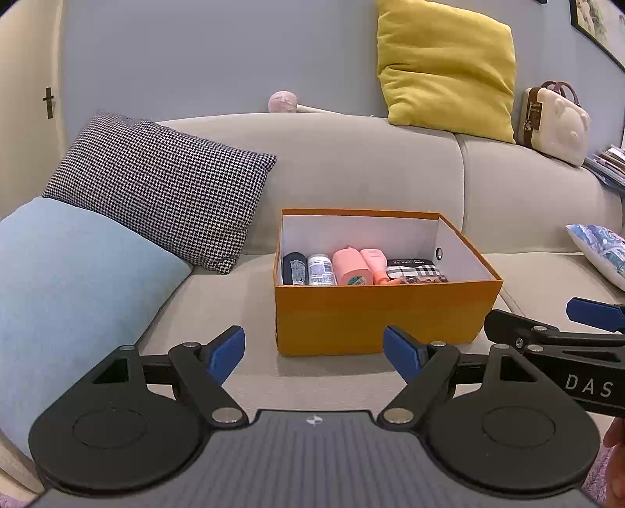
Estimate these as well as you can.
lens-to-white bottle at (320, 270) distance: 19.0 inches
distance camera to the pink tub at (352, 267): 17.6 inches
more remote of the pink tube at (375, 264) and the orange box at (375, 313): the pink tube
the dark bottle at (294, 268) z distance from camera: 18.6 inches
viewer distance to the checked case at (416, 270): 19.6 inches
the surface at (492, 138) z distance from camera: 23.3 inches
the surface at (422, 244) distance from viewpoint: 20.1 inches
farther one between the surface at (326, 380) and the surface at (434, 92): the surface at (434, 92)
